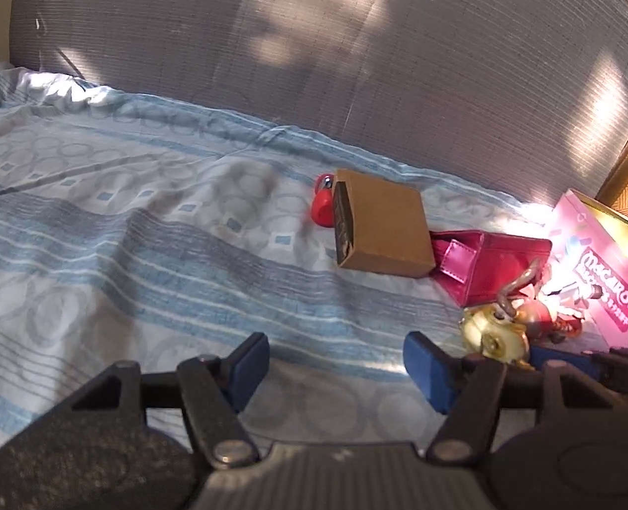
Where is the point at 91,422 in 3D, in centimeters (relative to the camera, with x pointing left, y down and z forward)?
(4.8, 3.5, 6.3)

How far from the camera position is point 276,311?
19.2 cm

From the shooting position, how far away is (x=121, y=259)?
0.575 feet

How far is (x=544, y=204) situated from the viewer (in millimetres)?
408

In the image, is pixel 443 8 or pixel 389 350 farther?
pixel 443 8

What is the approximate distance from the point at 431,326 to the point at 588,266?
23.7 centimetres

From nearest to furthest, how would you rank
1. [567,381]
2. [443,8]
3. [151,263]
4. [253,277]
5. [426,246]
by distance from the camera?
[567,381]
[151,263]
[253,277]
[426,246]
[443,8]

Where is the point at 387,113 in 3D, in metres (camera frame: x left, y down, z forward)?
(-0.074, -0.146, 0.356)

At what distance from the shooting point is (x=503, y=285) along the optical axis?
23.5 centimetres

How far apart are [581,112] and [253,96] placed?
378mm

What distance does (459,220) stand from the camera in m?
0.35

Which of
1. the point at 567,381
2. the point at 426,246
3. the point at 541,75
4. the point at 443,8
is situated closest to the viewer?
the point at 567,381

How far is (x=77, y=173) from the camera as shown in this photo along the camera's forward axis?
234 mm

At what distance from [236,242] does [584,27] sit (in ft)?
1.38

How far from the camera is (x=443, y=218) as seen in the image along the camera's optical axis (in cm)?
33.7

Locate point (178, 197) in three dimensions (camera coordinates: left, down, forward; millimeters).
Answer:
(93, -39, 239)

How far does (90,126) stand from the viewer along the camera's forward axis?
296mm

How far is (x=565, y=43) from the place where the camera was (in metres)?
0.28

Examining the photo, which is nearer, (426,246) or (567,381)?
(567,381)

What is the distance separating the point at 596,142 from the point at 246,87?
0.42m

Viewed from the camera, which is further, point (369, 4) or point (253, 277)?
point (369, 4)

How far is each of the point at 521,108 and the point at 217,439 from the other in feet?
1.37

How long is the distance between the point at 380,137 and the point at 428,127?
0.175ft
